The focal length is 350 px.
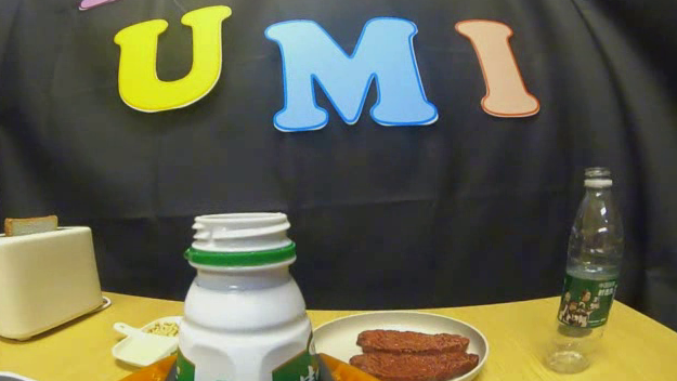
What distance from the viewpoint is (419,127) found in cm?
68.5

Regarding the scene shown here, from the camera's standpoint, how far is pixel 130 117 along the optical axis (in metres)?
0.656

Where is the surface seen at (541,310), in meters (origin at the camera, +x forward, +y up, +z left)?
(0.415, -0.175, -0.298)

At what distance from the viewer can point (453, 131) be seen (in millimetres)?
687

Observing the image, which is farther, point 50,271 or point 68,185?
point 68,185

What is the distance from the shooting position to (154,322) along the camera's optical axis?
0.366m

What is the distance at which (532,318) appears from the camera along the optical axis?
390 mm

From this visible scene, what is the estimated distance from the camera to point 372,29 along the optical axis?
68.5 cm

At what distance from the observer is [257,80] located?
67.1 centimetres

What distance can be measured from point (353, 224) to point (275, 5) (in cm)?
55.7

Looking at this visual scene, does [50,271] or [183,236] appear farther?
[183,236]

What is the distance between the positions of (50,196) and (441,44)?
38.53 inches

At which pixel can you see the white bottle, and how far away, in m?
(245, 371), 0.094 m

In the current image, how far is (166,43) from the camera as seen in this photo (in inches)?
26.28

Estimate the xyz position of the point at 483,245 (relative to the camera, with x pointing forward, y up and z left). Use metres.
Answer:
(0.682, -0.118, -0.304)

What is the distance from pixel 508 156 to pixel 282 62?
1.675ft

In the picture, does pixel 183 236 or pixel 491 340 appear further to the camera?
pixel 183 236

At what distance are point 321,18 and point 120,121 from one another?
1.650ft
